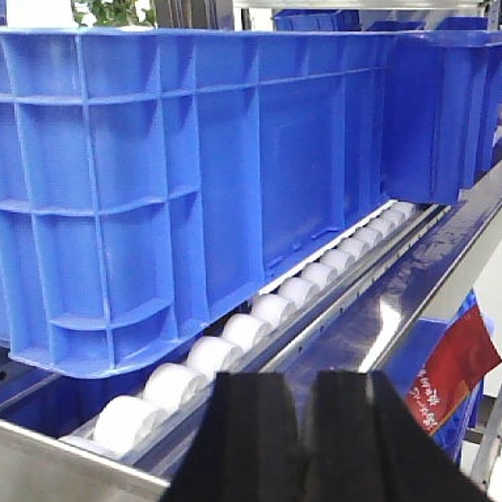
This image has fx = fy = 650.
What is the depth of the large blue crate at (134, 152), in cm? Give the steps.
Physical size ≈ 15.9 cm
Edge pixels: (133, 369), (136, 32)
Size in pixels = √((136 − 133)² + (369 − 32)²) = 337 px
Depth = focal length × physical size ÷ size in pixels = 650 × 15.9 ÷ 337 = 30.7 cm
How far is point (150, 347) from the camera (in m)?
0.333
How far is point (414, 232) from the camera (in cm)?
65.1
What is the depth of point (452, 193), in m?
0.671
